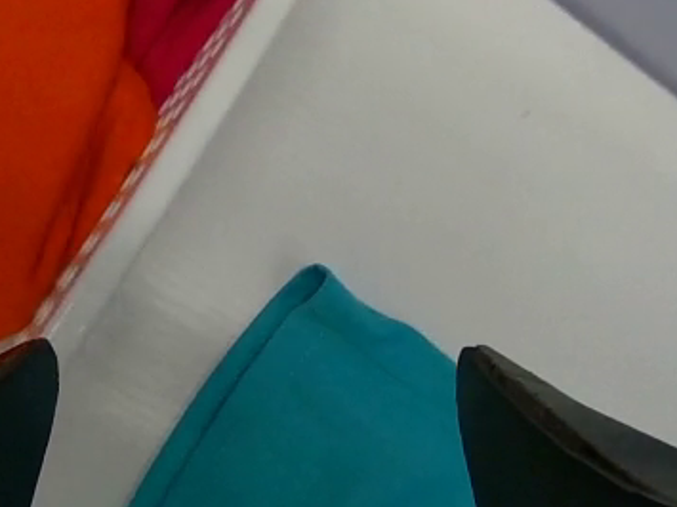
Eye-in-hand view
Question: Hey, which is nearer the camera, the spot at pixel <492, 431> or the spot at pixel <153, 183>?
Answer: The spot at pixel <492, 431>.

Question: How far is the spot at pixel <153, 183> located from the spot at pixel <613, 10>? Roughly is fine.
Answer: 24cm.

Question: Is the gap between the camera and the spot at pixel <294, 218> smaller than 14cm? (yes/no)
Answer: No.

